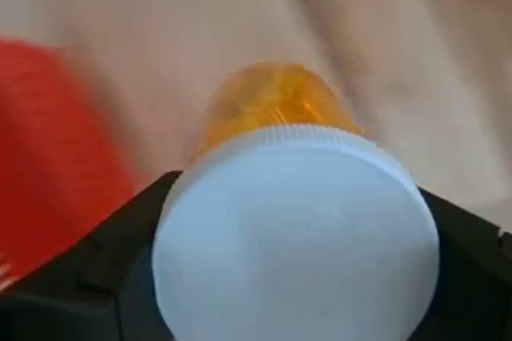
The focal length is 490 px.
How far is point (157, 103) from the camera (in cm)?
21.5
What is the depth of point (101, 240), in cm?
7.3
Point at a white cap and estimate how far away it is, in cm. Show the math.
Pixel: (296, 242)
Edges: (153, 251), (437, 251)
Size in pixels = 437 − 153 = 284 px
Real size ≈ 4.2 cm
Distance from the camera = focal length × real size / size in pixels = 490 × 4.2 / 284 = 7.2 cm
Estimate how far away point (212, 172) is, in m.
0.07
